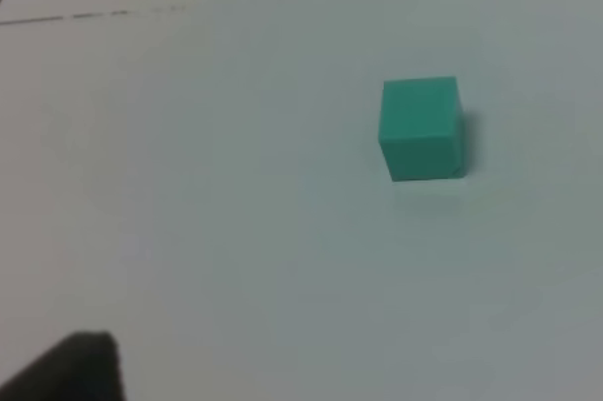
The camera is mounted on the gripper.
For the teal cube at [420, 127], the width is 4.4 cm.
